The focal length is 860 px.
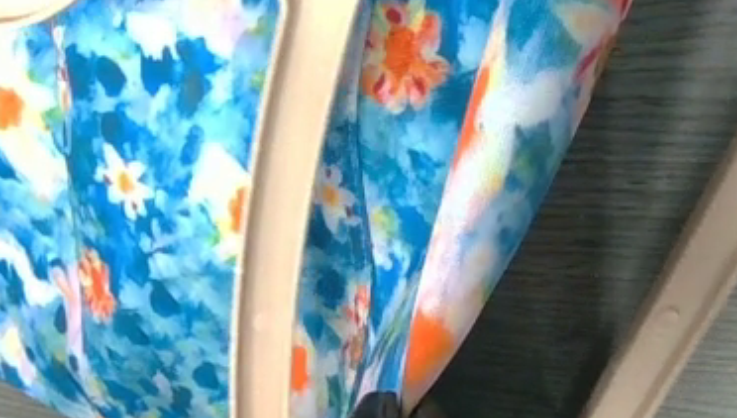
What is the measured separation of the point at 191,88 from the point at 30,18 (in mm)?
49

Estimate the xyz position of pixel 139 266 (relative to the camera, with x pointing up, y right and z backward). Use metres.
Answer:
(-0.018, -0.070, -0.269)

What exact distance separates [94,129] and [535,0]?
164mm

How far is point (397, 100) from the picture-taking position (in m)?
0.21

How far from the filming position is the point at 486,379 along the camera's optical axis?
23.7cm

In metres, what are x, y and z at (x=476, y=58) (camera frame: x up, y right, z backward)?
(0.034, 0.025, -0.202)

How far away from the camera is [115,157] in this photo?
0.26m

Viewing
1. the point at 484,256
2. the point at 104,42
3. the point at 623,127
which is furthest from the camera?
the point at 104,42

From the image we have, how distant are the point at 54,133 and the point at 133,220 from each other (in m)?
0.05

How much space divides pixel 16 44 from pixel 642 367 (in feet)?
0.69

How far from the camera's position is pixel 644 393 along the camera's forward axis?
0.21 m

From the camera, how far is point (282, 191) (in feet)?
0.68

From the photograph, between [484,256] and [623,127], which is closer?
[484,256]

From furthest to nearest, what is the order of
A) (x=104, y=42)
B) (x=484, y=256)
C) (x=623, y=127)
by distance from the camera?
(x=104, y=42) > (x=623, y=127) > (x=484, y=256)

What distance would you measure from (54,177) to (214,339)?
0.08 metres

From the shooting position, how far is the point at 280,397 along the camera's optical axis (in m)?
0.22

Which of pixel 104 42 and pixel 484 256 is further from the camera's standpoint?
pixel 104 42

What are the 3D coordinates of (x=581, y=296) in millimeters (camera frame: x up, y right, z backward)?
(-23, 55, -217)

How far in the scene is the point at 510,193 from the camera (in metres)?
0.14

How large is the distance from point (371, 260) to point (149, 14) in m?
0.09

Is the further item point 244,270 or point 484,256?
point 244,270

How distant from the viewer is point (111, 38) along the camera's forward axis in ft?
0.82

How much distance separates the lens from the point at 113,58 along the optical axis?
0.25m
